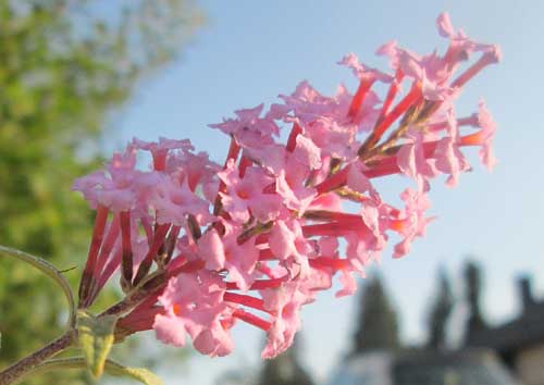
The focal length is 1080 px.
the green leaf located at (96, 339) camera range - 19.5 centimetres
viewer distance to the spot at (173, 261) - 22.4 centimetres
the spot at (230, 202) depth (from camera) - 21.6 centimetres
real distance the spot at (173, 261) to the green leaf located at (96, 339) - 3.3 centimetres
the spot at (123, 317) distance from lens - 22.1 centimetres
